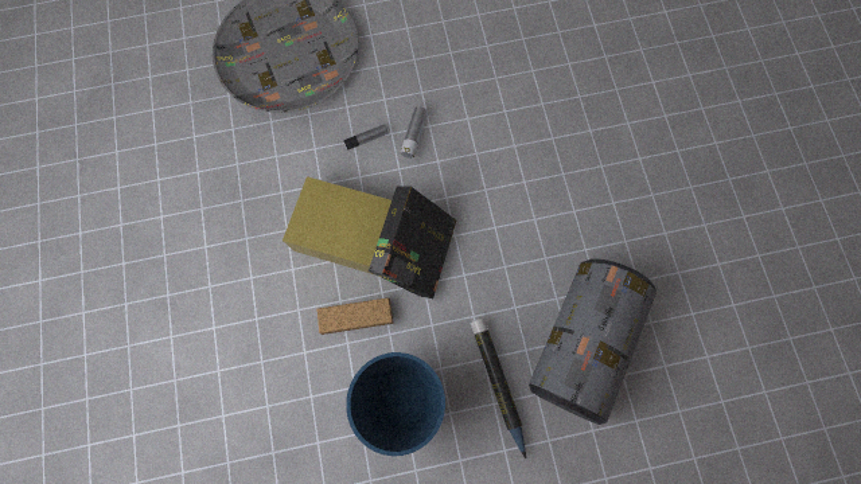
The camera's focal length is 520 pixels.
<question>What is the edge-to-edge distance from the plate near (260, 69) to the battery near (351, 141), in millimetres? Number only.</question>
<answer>46</answer>
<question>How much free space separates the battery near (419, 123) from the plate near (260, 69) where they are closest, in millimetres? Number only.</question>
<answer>75</answer>
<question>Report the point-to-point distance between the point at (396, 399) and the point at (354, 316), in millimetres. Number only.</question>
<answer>81</answer>
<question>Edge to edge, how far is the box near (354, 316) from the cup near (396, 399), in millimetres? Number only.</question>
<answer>38</answer>
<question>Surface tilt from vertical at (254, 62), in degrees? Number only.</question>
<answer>90</answer>
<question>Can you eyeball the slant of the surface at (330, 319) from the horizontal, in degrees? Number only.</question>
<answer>0</answer>
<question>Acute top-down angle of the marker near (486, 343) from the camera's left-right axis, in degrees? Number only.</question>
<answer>72</answer>
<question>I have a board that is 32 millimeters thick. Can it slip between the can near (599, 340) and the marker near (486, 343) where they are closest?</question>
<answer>no</answer>
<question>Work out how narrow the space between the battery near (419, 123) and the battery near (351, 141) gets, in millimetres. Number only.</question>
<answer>18</answer>
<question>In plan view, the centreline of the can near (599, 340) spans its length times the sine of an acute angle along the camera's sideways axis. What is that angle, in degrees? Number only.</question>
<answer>29</answer>
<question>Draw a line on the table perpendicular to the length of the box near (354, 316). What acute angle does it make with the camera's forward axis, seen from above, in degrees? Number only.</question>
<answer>9</answer>
